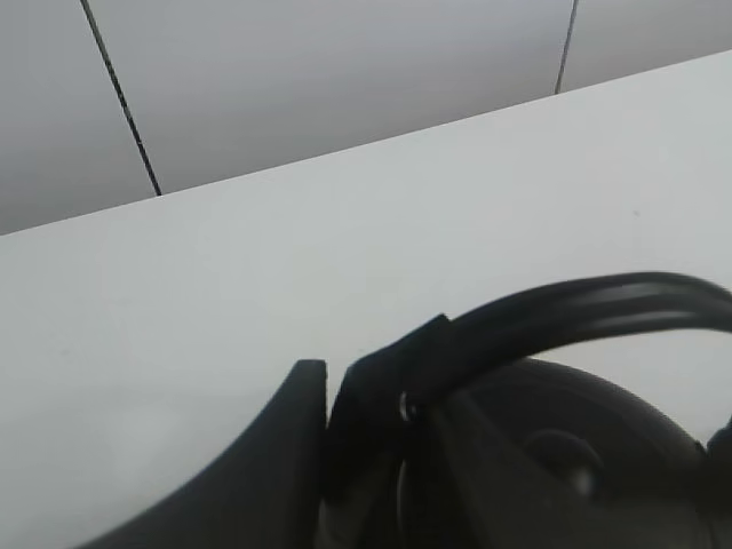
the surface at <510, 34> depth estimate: 49.5cm
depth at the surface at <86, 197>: 45.7cm
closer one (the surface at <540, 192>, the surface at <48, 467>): the surface at <48, 467>
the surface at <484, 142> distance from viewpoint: 44.9cm
